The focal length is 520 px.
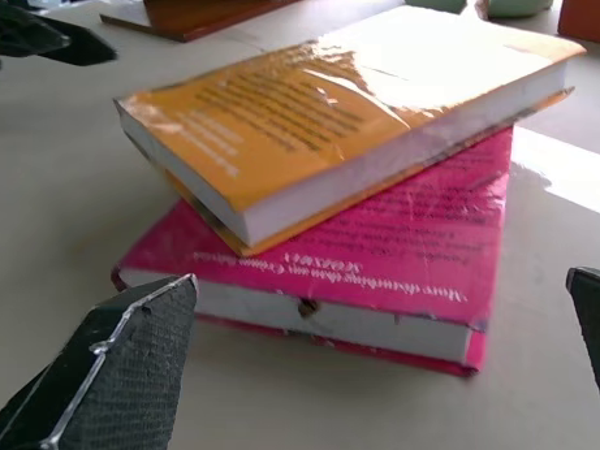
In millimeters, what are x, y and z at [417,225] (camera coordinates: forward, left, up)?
(208, -48, 0)

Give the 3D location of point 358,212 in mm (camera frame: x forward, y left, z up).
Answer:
(220, -25, 5)

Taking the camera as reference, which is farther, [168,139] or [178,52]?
[178,52]

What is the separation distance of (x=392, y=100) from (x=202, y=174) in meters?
0.097

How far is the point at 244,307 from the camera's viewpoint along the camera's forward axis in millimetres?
200

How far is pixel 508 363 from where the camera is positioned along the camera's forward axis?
0.603ft

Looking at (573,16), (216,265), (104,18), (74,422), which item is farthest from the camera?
(104,18)

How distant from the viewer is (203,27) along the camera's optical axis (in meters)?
0.538

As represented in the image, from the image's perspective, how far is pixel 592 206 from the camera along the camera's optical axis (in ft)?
0.823

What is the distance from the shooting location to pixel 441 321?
168 millimetres

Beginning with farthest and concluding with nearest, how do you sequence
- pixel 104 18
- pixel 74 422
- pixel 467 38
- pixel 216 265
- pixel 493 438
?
pixel 104 18
pixel 467 38
pixel 216 265
pixel 493 438
pixel 74 422

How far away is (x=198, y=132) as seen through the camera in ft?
0.796

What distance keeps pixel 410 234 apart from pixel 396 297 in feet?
0.118

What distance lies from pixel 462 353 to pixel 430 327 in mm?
16

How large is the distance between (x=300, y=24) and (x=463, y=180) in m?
0.380

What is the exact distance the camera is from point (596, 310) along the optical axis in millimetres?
87

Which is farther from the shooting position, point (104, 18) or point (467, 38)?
point (104, 18)

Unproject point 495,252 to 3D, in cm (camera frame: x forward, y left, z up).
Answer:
(18.8, -7.3, -1.1)

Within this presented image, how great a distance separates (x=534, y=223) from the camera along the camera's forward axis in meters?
0.245

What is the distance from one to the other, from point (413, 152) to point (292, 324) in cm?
9.4

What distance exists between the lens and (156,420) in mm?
82

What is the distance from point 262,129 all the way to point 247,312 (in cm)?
8.5

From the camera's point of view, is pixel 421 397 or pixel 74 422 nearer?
pixel 74 422
